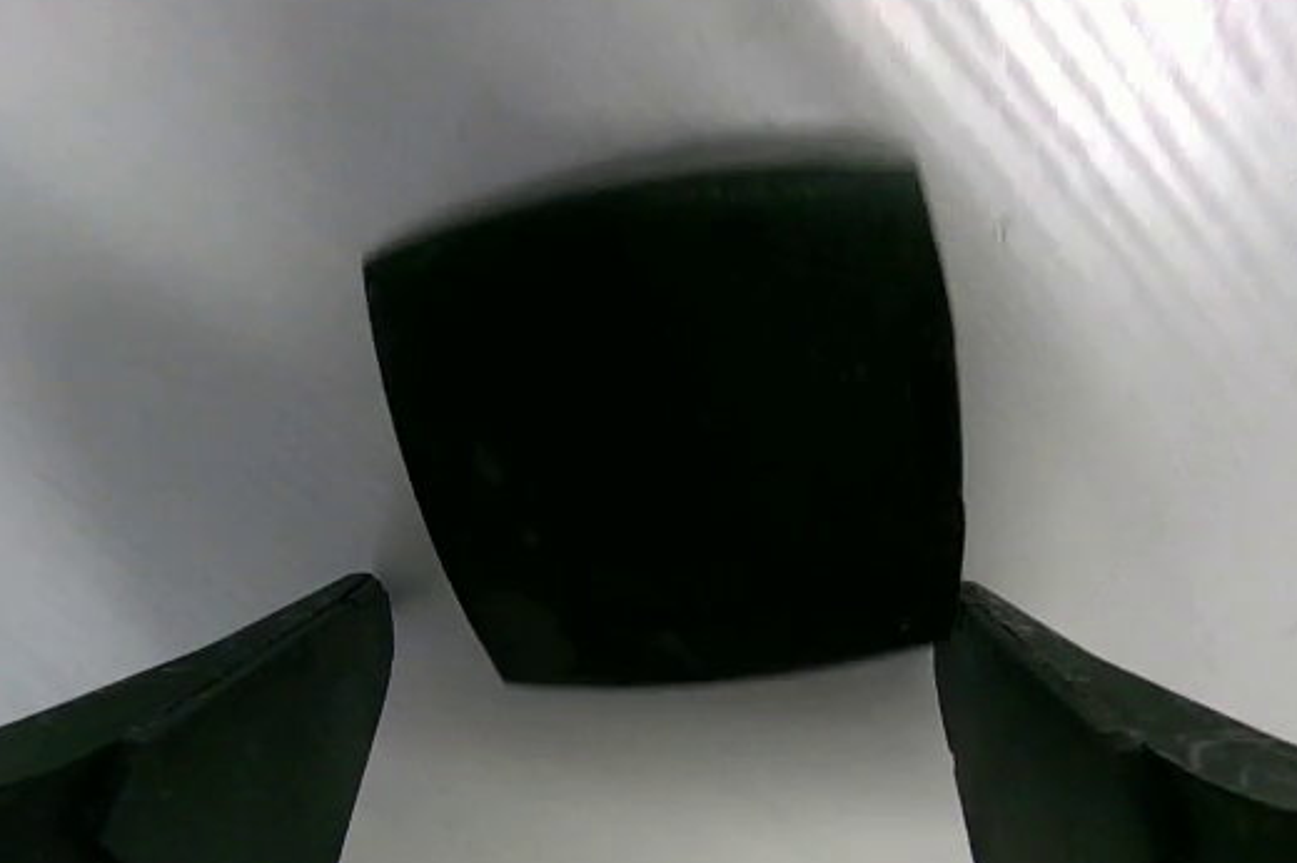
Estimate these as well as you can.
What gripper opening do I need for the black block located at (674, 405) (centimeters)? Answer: 7.0 cm or so.
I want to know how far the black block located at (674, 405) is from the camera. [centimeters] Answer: It's about 11.7 cm away.
